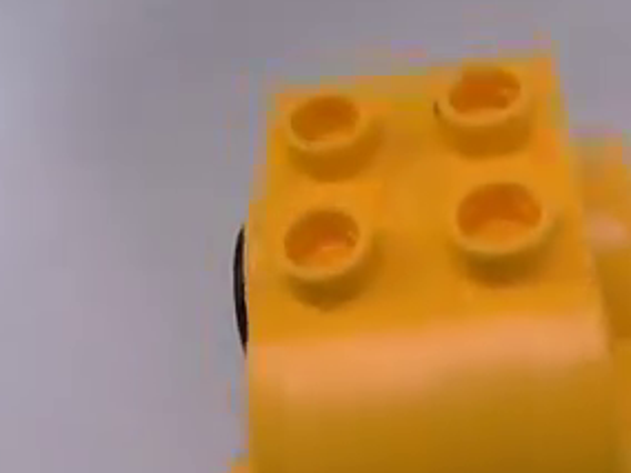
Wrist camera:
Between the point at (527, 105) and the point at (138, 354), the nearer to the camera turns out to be the point at (527, 105).
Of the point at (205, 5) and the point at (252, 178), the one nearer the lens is the point at (252, 178).
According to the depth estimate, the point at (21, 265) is one hundred seventy-seven millimetres from the camera.
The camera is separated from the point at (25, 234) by one hundred eighty-three millimetres.
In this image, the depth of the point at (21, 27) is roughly two hundred thirty-six millimetres.
